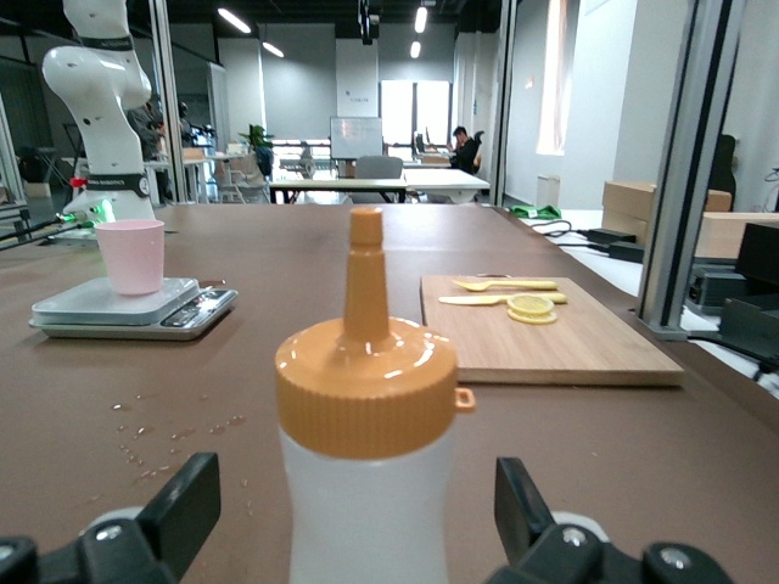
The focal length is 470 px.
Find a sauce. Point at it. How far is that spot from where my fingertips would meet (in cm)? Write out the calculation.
Where the fingertips would meet: pixel (361, 465), depth ~ 16.4 cm
Sauce: pixel (363, 451), depth ~ 11.9 cm
Ahead = object depth - fingertip depth = 11.9 - 16.4 = -4.5 cm
Right of the fingertips ~ 0.3 cm
Down from the fingertips ~ -2.0 cm
Straight-line distance = sqrt(ahead**2 + right**2 + down**2) = sqrt((-4.5)**2 + 0.3**2 + (-2.0)**2) = 4.9 cm
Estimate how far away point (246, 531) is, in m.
0.28
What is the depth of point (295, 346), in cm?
13.7
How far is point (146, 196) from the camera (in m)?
1.09
